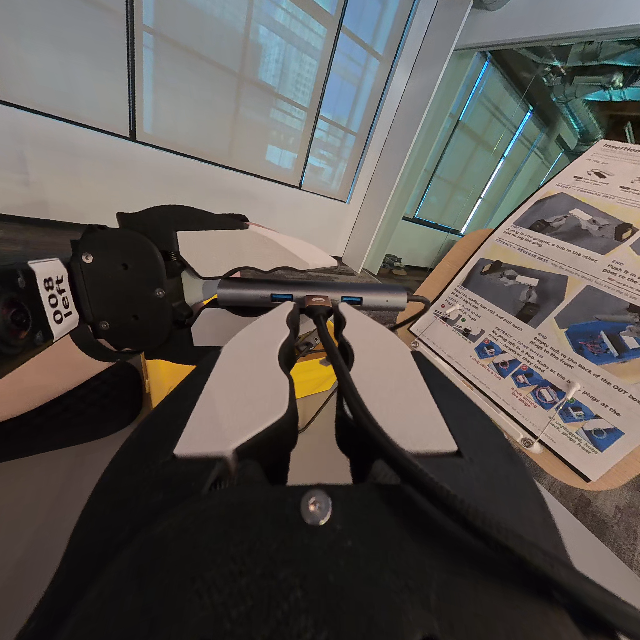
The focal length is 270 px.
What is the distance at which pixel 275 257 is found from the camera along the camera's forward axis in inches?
6.09

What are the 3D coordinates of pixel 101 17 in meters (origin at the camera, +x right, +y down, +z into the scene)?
(-1.394, -1.927, 1.711)

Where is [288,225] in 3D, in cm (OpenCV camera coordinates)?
(-37.0, -110.6, 315.2)

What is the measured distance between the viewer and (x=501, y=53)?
10.620 ft

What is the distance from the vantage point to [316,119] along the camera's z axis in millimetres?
2722

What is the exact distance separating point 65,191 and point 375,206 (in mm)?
2954

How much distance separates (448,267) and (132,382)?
1.716 feet

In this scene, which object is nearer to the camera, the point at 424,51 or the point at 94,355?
the point at 94,355

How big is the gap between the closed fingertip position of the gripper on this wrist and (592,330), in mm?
385

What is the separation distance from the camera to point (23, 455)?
27.4 centimetres

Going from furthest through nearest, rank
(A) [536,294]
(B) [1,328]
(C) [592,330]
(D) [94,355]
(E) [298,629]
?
1. (A) [536,294]
2. (C) [592,330]
3. (D) [94,355]
4. (B) [1,328]
5. (E) [298,629]

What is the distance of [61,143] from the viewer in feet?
6.163

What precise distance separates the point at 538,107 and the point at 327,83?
3787 millimetres

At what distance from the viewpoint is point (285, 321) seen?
0.111 metres

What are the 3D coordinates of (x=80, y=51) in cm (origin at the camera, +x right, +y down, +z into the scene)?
(-155.3, -174.1, 174.1)

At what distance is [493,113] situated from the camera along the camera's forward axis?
389.0cm

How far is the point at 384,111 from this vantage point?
2.951 meters

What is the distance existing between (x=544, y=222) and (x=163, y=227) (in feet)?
1.633

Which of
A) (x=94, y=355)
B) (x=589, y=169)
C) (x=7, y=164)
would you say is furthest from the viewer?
(x=7, y=164)

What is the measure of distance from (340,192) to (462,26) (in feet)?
5.726

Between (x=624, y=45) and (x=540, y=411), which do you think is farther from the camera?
(x=624, y=45)

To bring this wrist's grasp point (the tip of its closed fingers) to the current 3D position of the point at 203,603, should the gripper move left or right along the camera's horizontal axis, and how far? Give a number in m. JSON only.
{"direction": "left", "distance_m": 0.016}

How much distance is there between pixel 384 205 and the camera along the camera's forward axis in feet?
10.610

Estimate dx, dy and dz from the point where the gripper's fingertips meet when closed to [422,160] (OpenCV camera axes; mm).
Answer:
(1209, -1877, 3019)

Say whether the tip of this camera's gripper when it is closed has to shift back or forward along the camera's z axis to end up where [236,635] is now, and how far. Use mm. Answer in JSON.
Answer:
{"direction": "back", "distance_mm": 108}

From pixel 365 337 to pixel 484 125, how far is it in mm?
5337

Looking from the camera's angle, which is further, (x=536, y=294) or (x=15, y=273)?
(x=536, y=294)
